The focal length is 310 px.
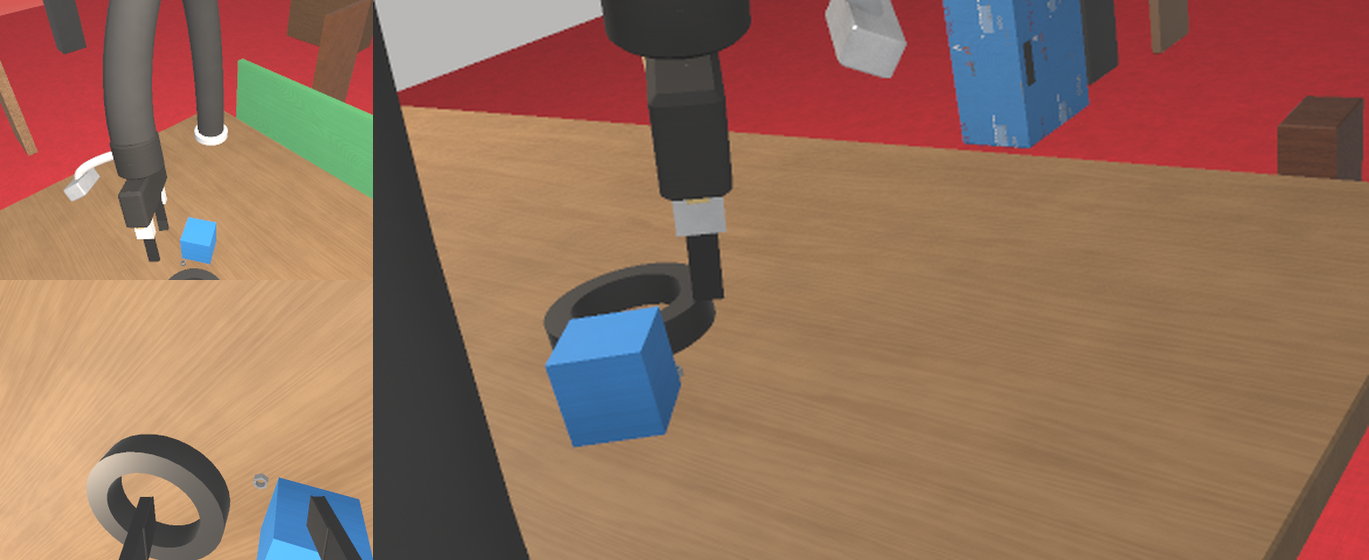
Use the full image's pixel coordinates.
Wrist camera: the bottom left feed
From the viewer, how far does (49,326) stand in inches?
8.38

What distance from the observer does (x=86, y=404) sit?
0.774ft

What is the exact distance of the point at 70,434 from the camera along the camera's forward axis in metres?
0.256

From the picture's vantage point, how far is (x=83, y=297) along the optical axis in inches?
7.68

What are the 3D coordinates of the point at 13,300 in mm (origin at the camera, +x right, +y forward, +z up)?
(-114, 212, 78)

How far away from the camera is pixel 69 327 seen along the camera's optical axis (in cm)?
20.8

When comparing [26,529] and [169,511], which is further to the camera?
[26,529]

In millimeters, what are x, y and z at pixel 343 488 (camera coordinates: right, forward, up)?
(105, 203, -46)

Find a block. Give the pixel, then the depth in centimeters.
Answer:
[295,547], 16.8 centimeters

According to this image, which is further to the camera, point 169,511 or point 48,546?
point 48,546

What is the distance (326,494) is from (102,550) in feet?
0.771

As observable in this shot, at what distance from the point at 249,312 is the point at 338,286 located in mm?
45

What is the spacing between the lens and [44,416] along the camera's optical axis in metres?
0.255

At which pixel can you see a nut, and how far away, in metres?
[262, 478], 0.213 metres

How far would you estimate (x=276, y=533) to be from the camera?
0.172 meters

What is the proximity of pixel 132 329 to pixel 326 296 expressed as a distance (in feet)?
0.364

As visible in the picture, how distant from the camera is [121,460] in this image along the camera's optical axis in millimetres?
219

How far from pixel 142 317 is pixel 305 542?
0.527ft

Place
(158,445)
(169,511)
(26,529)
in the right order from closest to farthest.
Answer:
(158,445) → (169,511) → (26,529)
